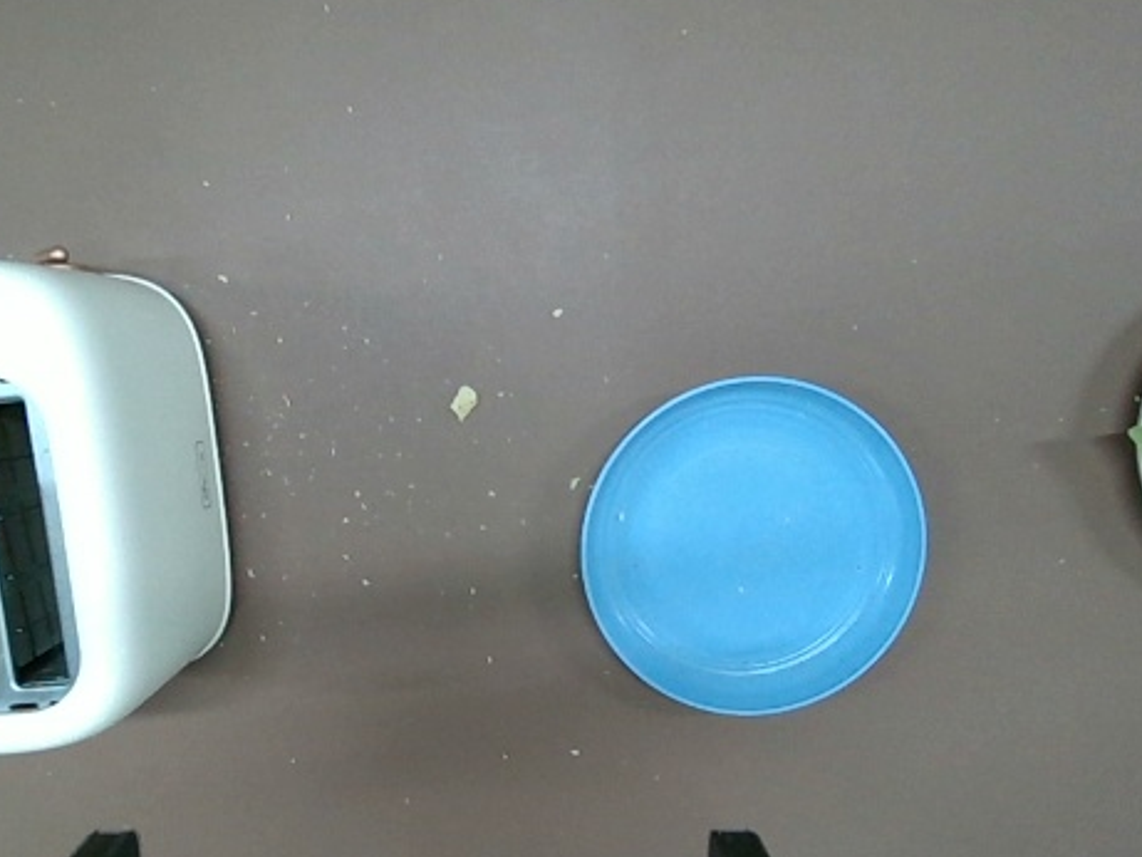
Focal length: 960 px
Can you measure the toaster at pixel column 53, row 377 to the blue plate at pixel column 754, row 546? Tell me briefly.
Roughly 0.387 m in a straight line.
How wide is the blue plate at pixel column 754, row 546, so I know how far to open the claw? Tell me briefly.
About 0.197 m, judging by the image.
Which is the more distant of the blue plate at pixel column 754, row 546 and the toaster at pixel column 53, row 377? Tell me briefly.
Probably the blue plate.
